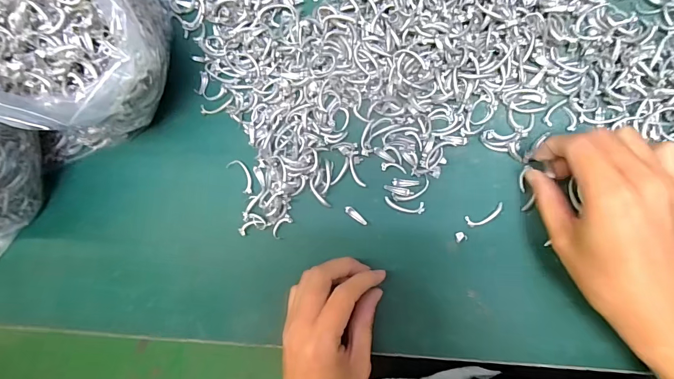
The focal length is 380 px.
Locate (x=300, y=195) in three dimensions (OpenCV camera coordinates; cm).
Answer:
(-2.9, 0.5, 30.6)

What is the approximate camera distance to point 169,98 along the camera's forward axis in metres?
0.333

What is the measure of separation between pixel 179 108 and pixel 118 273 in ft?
0.490

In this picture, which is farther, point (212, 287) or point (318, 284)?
point (212, 287)

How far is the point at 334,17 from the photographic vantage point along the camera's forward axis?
0.307 meters

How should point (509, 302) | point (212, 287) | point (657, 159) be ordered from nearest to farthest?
point (657, 159) < point (509, 302) < point (212, 287)

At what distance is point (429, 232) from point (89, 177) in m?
0.289

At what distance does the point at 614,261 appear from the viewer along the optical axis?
20.3cm

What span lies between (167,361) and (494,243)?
41.22 inches

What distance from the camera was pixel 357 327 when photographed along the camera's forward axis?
27.1cm

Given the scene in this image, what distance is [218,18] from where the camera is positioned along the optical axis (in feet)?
1.082

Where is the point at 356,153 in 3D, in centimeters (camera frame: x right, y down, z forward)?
(1.5, -2.8, 30.2)

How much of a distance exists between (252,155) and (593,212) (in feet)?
0.778

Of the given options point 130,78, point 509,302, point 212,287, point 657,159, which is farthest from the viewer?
point 212,287

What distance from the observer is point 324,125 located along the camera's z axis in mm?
309

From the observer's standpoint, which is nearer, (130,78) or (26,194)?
(130,78)

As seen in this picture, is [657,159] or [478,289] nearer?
[657,159]

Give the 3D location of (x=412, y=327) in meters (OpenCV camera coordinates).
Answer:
(0.056, 0.102, 0.282)

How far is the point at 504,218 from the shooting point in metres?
0.285

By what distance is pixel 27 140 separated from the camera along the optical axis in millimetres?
290

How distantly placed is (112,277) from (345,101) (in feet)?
0.808

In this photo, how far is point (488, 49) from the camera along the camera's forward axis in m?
0.293

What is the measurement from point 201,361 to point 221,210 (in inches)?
34.94
